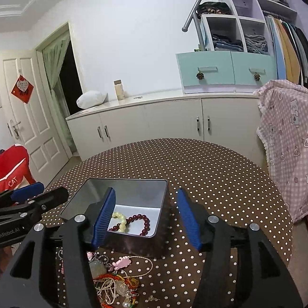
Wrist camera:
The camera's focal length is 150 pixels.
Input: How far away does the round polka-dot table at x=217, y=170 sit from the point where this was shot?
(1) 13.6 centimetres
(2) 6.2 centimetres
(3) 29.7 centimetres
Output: 3
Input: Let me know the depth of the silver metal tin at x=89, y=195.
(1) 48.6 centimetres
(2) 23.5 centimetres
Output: 2
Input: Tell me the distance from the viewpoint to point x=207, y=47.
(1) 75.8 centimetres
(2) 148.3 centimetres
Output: 1
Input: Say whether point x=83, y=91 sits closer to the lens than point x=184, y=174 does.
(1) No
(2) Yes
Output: 1
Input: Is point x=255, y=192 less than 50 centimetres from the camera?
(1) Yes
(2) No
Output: 1
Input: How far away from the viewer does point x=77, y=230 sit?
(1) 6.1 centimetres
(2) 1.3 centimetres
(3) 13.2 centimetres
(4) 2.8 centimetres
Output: 1
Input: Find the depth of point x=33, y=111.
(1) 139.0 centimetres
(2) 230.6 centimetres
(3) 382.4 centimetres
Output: 1
